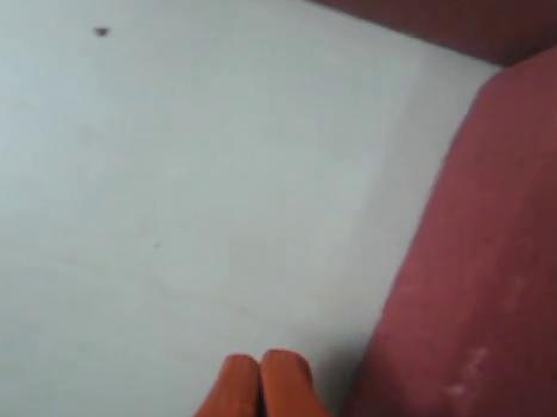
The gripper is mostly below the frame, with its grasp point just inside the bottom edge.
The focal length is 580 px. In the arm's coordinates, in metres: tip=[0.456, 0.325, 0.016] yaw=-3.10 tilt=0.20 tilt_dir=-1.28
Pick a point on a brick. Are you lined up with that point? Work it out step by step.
Brick: pixel (500, 387)
Where the gripper would land: (267, 344)
Error right in the picture ≈ 0.041 m
Error up in the picture ≈ 0.009 m, after correcting for the viewing angle (in raw pixels, the point is below the landing spot)
Picture right, in the arm's axes = (cos(yaw), sin(yaw)) = (cos(-3.10), sin(-3.10)) = (-0.999, -0.042)
Picture up, in the arm's axes = (-sin(yaw), cos(yaw)) = (0.042, -0.999)
Move = error right × picture right + error up × picture up = 0.041 × (-0.999, -0.042) + 0.009 × (0.042, -0.999) = (-0.041, -0.011) m
New position = tip + move = (0.456, 0.325) + (-0.041, -0.011) = (0.415, 0.314) m
Distance to move = √((-0.041)² + (-0.011)²) = 0.042 m
Lined up (within 0.02 m)? 0.042 ≥ 0.02, so no
